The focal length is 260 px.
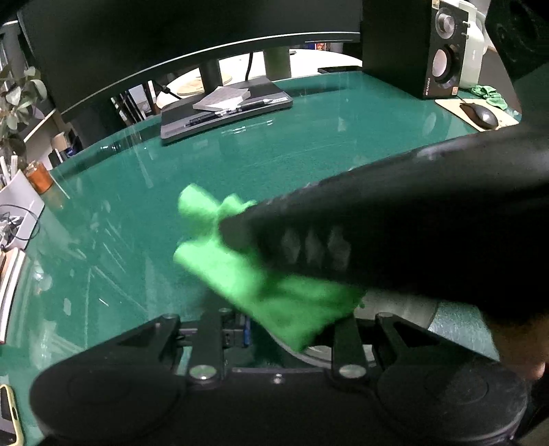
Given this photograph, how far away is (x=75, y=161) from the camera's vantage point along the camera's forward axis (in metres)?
0.390

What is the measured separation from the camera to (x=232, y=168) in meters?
0.284

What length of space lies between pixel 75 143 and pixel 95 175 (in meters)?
1.623

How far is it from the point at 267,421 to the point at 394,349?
4.5cm

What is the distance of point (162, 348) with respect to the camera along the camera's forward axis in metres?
0.068

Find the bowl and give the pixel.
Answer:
(398, 309)

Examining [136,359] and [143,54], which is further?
[143,54]

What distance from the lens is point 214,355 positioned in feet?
0.219

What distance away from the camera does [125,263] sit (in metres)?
0.214

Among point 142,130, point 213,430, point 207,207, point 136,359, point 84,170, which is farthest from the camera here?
point 142,130

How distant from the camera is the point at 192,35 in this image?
0.266m

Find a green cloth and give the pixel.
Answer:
(275, 292)

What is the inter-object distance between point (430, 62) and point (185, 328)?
0.536m

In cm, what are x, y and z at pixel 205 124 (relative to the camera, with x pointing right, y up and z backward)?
(-11.0, 16.7, -34.6)

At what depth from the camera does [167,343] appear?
0.073 m

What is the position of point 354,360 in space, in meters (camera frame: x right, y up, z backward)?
(0.022, -0.036, -0.064)

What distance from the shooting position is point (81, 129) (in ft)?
4.132

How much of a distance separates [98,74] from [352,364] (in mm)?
438

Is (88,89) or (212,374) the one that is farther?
(88,89)
